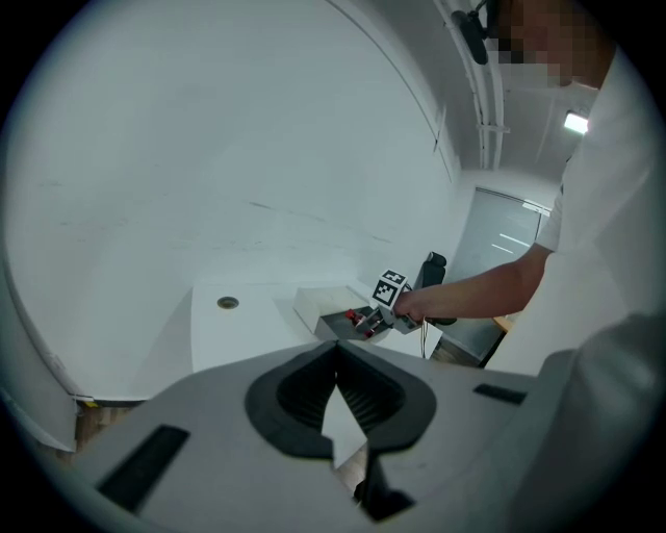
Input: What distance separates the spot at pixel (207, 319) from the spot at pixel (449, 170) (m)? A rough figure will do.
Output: approx. 2.20 m
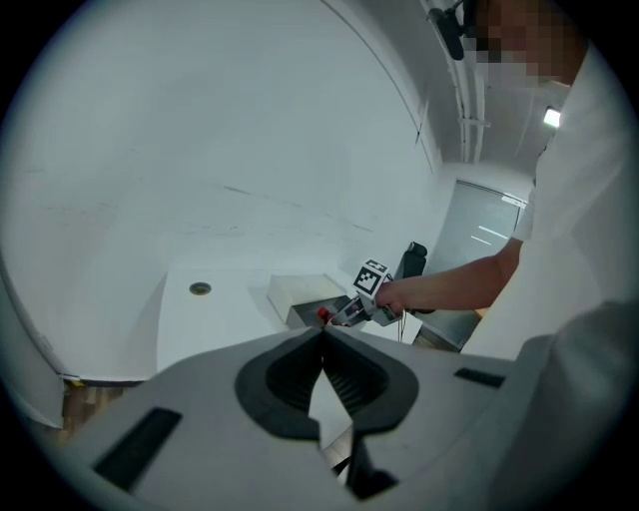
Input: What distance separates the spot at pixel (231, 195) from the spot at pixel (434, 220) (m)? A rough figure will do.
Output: approx. 2.35 m
